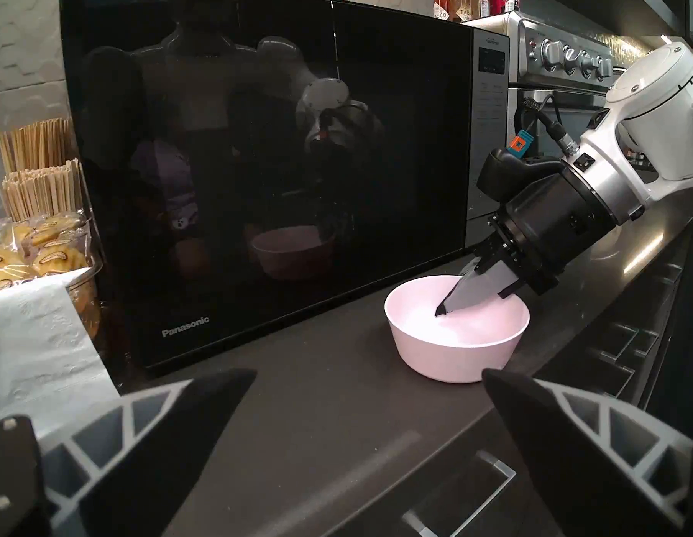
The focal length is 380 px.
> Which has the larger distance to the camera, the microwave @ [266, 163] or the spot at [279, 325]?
The spot at [279, 325].
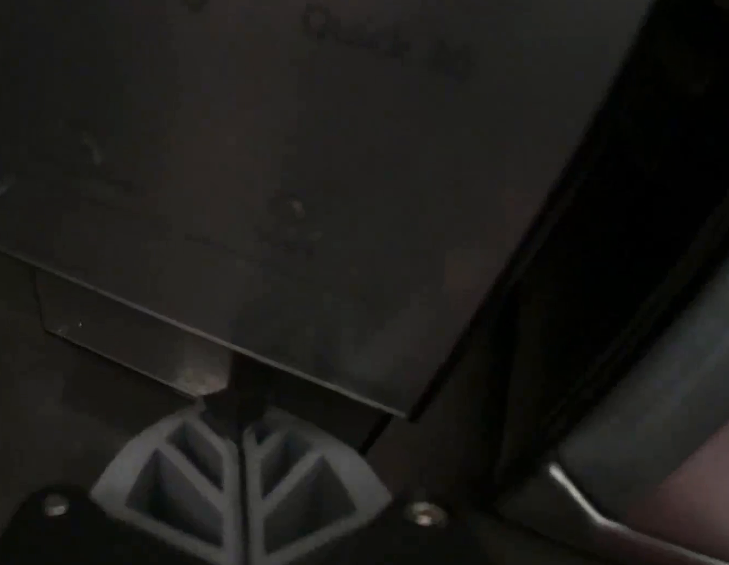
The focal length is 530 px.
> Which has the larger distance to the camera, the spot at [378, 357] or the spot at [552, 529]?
The spot at [552, 529].
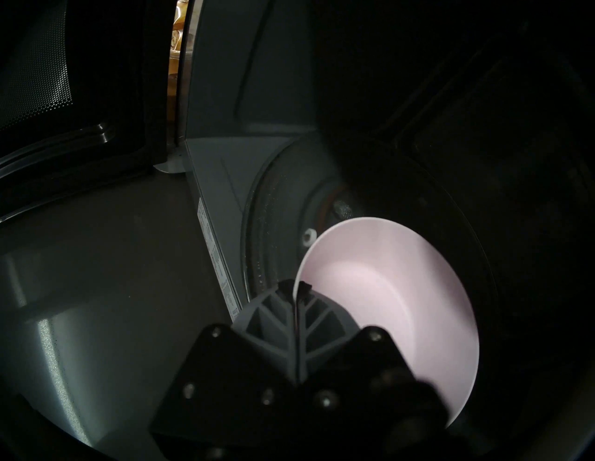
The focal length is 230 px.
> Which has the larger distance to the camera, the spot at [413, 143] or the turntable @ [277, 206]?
The spot at [413, 143].
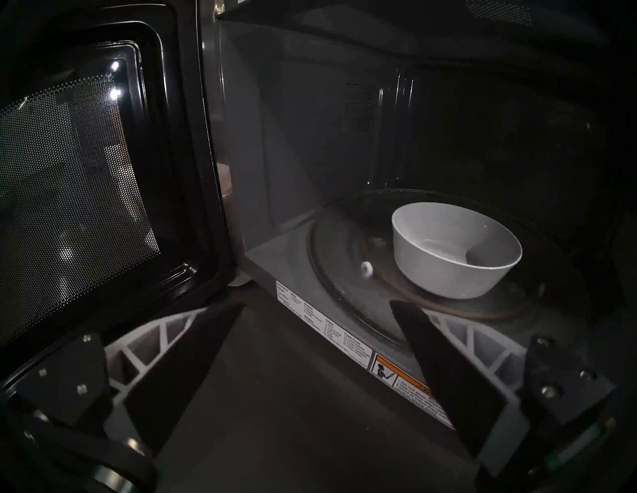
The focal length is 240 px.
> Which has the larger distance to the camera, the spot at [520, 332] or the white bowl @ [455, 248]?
The white bowl @ [455, 248].
